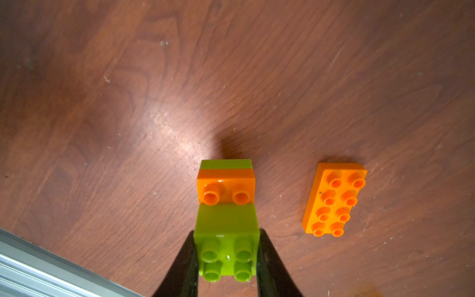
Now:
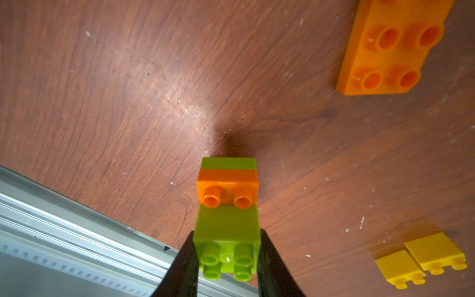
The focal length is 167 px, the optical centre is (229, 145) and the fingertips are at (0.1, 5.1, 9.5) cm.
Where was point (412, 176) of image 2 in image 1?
[357, 266]
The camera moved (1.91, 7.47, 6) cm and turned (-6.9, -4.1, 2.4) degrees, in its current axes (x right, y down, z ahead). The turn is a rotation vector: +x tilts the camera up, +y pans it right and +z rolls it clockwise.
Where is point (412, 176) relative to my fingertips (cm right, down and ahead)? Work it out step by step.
Same point in image 1: (357, 266)
Lens distortion: small, but non-square pixels can throw off triangulation
Depth by eye ≈ 12.7 cm
Right of the camera ≈ 14.0 cm
Down from the camera ≈ 2.2 cm
From the fingertips = (right, down, depth) - fingertips = (14.0, 2.2, 12.7) - (0.1, 5.1, 9.5) = (13.9, -2.9, 3.2) cm
Between the fingers? no
